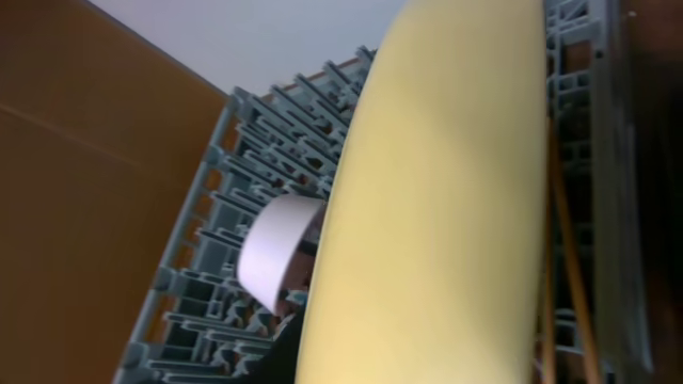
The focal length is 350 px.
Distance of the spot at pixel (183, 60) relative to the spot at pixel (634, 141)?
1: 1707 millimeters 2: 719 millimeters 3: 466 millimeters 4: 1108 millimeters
2

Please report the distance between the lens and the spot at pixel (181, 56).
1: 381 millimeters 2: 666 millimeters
2

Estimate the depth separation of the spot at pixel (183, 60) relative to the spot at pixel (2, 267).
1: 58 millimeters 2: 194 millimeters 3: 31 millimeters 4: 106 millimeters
2

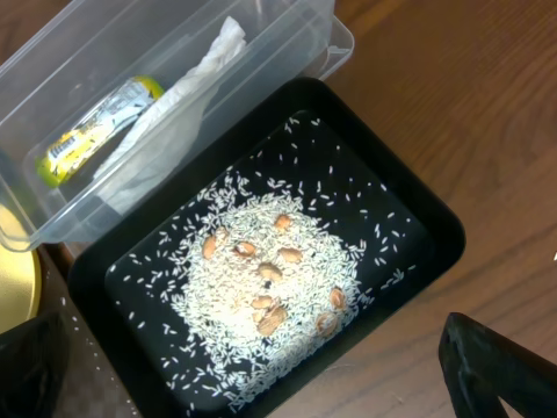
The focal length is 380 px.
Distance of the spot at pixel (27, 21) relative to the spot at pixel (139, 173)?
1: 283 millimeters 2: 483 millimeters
1

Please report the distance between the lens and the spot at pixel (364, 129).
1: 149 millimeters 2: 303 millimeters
2

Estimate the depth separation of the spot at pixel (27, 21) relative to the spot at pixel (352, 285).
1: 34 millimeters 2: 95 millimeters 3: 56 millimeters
2

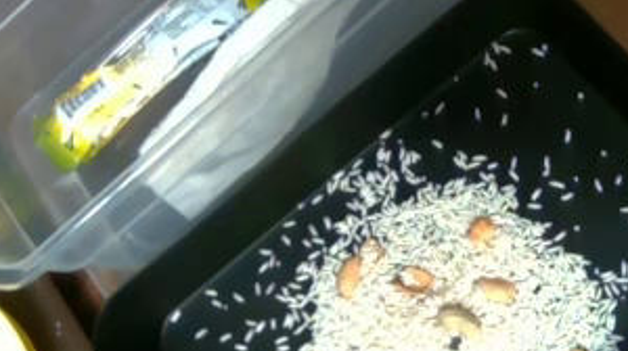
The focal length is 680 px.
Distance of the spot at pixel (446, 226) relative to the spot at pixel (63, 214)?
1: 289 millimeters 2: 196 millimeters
2

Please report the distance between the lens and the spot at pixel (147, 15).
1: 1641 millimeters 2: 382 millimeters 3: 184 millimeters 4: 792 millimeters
2

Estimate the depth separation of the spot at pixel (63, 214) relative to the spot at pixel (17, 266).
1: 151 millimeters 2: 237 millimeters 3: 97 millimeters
3

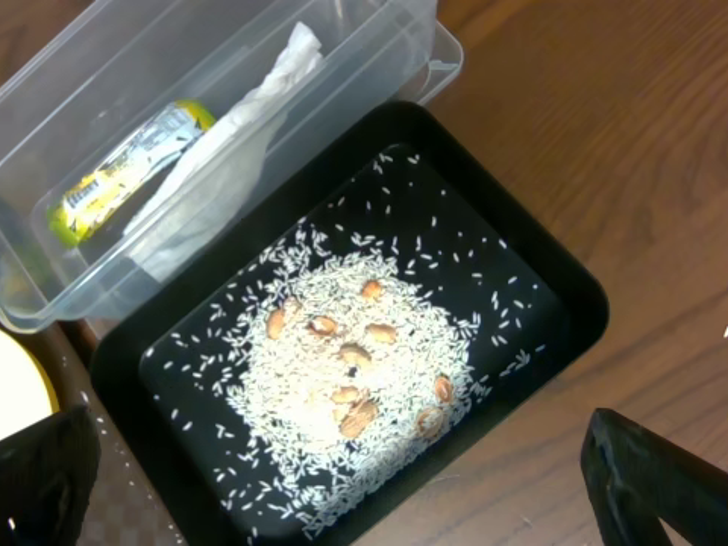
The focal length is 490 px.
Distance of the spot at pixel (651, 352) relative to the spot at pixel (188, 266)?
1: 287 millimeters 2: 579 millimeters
1

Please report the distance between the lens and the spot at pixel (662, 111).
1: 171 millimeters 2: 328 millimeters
2

